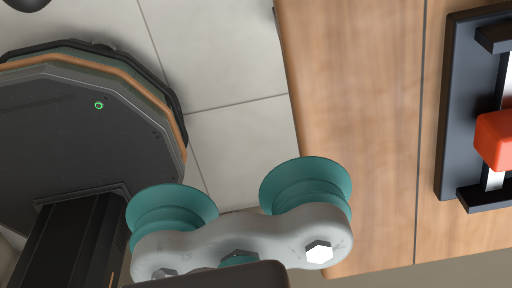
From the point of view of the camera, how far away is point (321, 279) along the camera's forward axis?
1251mm

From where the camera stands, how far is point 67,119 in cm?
97.0

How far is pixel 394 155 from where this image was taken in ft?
1.34

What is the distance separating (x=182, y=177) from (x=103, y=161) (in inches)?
7.66

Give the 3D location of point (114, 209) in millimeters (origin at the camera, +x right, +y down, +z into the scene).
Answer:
(-344, 159, 1048)

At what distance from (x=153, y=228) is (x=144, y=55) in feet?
3.59

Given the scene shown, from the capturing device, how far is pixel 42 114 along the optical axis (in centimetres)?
95.8

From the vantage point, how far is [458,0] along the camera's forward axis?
0.32m

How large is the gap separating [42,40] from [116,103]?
13.56 inches

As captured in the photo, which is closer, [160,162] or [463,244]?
[463,244]

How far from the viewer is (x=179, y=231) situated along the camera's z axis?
0.446ft

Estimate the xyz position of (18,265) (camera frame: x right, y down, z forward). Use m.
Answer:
(-0.519, 0.266, 0.944)

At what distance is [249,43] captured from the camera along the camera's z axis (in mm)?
1163

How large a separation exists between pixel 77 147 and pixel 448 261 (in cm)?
103.6

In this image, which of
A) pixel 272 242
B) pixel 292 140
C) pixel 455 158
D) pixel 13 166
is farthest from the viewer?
pixel 292 140

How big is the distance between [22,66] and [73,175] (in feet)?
0.92

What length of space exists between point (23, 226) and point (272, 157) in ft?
2.44

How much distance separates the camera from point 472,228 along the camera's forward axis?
0.48 meters

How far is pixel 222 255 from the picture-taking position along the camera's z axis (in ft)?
0.43

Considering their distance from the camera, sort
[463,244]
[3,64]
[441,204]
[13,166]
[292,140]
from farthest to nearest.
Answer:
[292,140]
[13,166]
[3,64]
[463,244]
[441,204]

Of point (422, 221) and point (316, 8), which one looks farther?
point (422, 221)

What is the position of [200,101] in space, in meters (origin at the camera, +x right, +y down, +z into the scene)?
(-0.162, -0.124, 1.260)

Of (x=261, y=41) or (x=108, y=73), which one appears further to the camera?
(x=261, y=41)
